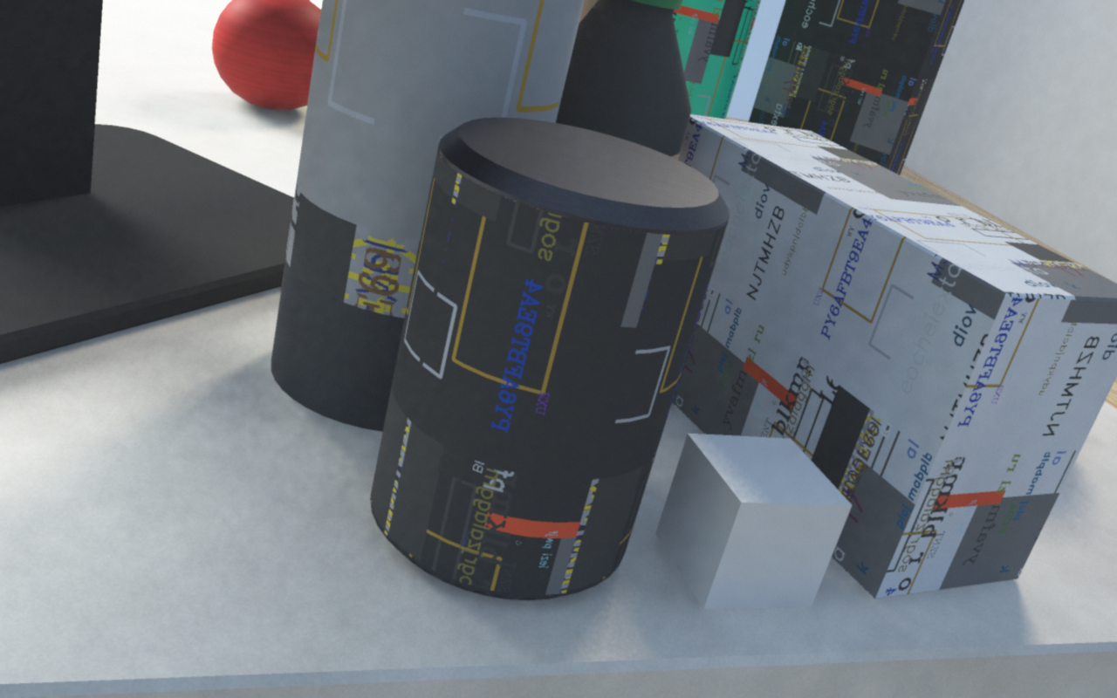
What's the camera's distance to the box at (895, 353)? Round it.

The camera is 32 cm from the box at (895, 353).

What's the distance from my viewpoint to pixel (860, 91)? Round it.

That's 63 cm.

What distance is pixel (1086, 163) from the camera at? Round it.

Close to 443 cm.

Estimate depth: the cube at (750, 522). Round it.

I'd estimate 29 cm.

